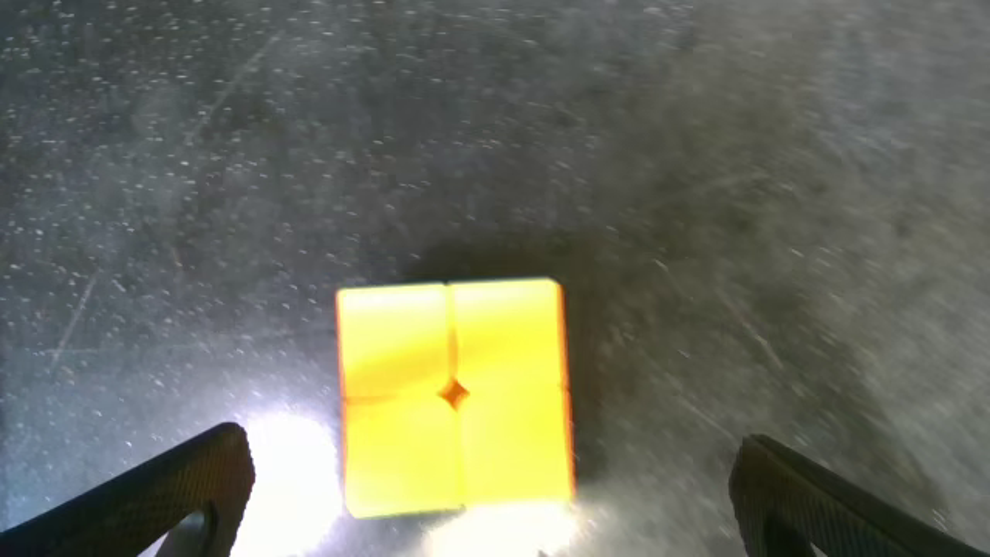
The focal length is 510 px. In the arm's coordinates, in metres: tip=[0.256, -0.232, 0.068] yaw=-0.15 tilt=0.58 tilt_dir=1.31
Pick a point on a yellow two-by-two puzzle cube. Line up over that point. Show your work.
Yellow two-by-two puzzle cube: at (454, 393)
Where the gripper would land: (489, 425)
Error right in the picture ≈ -0.008 m
Error up in the picture ≈ 0.007 m
Picture right, in the arm's axes = (cos(yaw), sin(yaw)) = (cos(-0.15), sin(-0.15)) = (0.989, -0.149)
Picture up, in the arm's axes = (-sin(yaw), cos(yaw)) = (0.149, 0.989)
Move = error right × picture right + error up × picture up = -0.008 × (0.989, -0.149) + 0.007 × (0.149, 0.989) = (-0.007, 0.008) m
Goal = tip + move = (0.256, -0.232) + (-0.007, 0.008) = (0.249, -0.224) m
Distance to move = √((-0.007)² + 0.008²) = 0.011 m
Lined up before the move (within 0.02 m)? 0.011 < 0.02, so yes
